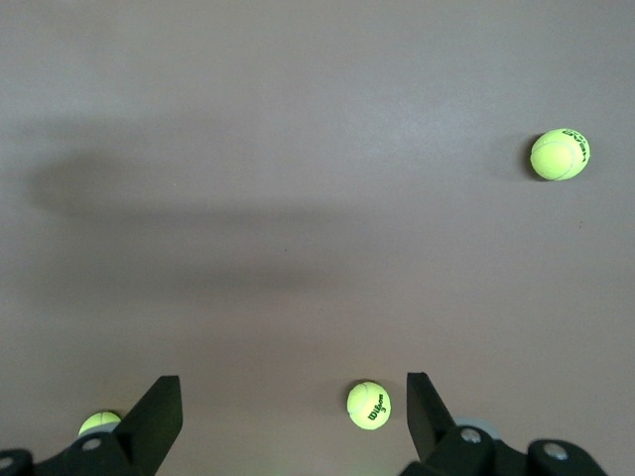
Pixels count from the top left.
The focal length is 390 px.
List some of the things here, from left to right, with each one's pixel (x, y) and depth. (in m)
yellow tennis ball: [103, 417]; 0.670 m
yellow tennis ball: [368, 403]; 0.584 m
yellow tennis ball: [559, 154]; 0.484 m

